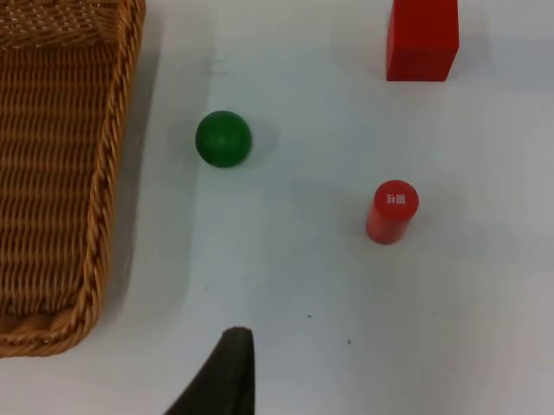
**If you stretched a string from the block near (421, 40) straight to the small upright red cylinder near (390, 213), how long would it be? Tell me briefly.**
Estimated: 144 millimetres.

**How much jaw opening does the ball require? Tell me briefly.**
That'd be about 44 millimetres.

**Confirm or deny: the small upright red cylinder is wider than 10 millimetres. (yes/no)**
yes

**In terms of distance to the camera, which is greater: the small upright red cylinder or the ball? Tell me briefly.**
Farther: the ball

